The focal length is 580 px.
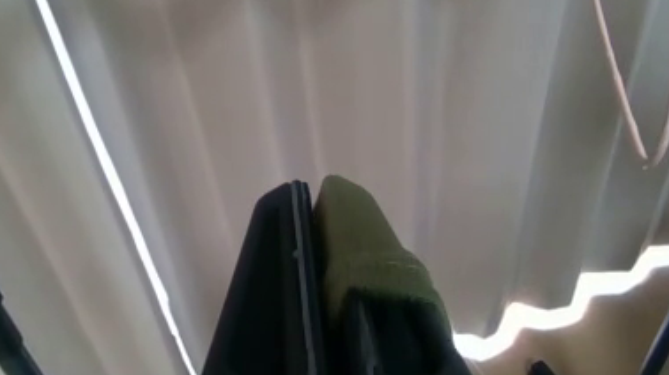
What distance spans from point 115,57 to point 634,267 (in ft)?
3.90

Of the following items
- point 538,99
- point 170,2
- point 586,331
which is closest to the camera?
point 170,2

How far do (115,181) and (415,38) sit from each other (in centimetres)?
40.8

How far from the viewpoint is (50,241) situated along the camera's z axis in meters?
0.72

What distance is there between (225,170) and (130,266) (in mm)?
183

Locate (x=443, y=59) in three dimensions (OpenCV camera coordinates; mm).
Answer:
(145, -173, 816)

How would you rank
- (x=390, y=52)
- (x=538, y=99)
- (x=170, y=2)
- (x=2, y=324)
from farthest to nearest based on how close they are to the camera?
(x=538, y=99) > (x=390, y=52) > (x=170, y=2) > (x=2, y=324)

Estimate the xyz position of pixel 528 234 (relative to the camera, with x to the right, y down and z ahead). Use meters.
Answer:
(0.351, 0.087, 1.096)

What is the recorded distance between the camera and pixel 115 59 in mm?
597

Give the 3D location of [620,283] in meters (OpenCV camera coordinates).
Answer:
(0.622, 0.214, 1.324)

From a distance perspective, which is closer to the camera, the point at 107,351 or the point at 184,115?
the point at 184,115

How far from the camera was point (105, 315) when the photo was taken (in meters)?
0.80

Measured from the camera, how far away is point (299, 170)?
797 mm

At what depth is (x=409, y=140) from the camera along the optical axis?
0.83 metres

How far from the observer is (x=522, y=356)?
1223mm

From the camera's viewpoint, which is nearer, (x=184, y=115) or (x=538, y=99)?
(x=184, y=115)

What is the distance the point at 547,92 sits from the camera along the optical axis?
0.91m

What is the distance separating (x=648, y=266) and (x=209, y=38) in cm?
112.7

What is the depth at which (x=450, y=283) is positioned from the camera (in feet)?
3.58

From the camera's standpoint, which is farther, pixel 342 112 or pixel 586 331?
pixel 586 331

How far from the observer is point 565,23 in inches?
33.57

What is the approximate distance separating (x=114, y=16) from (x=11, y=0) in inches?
3.83

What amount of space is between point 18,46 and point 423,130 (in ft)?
1.75
